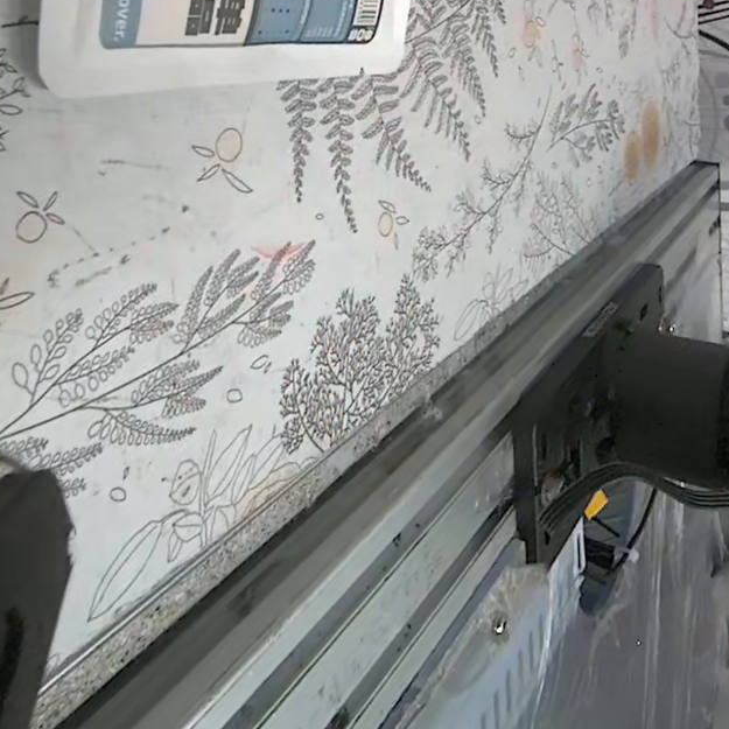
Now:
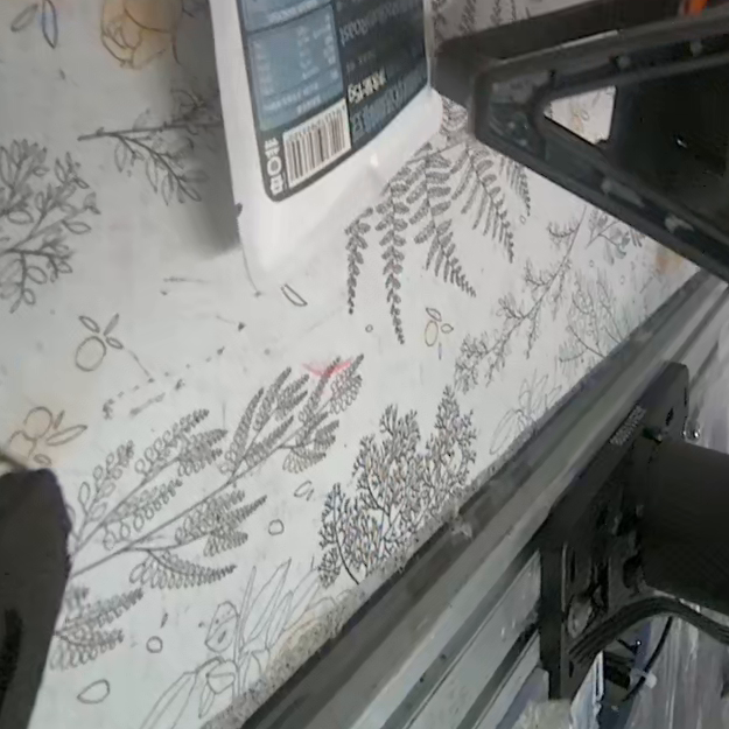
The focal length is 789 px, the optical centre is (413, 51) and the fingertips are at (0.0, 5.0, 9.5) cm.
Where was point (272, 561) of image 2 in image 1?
[232, 426]
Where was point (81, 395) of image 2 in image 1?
[25, 265]
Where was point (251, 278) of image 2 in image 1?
[192, 164]
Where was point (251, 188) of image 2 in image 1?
[183, 79]
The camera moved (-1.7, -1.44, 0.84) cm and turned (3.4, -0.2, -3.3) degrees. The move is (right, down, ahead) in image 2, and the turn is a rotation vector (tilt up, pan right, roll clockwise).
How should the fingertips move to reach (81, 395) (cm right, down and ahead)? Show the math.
In image 1: (25, 265)
Lens distortion: small
With the camera's turn undone = (25, 265) rotated by (-3.4, 0.2, 3.3) degrees = (9, 293)
Parallax in y = 293 - 395 = -102 px
Pixels from centre = 293 - 51 = 242 px
Depth = (focal length × move down - pixels from centre × move ahead) / parallax = (789 × (-1.44) - 242 × 0.84) / (-102) = (-1136.16 - 203.28) / (-102) = -1339.44 / (-102) = 13.1 cm
Right of the camera ≈ -5.5 cm
Down from the camera ≈ 5.4 cm
From the fingertips = (right, down, depth) - fingertips = (-5.5, 5.4, 13.1) - (0.0, 5.0, 9.5) = (-5.5, 0.4, 3.6) cm
Between the fingers? no
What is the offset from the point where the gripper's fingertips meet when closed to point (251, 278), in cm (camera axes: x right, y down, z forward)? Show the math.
In image 1: (192, 164)
Lens distortion: small, but non-square pixels can throw off triangulation
Depth by eye ≈ 17.2 cm
Right of the camera ≈ -3.5 cm
Down from the camera ≈ 4.6 cm
From the fingertips = (right, down, depth) - fingertips = (-3.5, 4.6, 17.2) - (0.0, 5.0, 9.5) = (-3.5, -0.4, 7.7) cm
Between the fingers? no
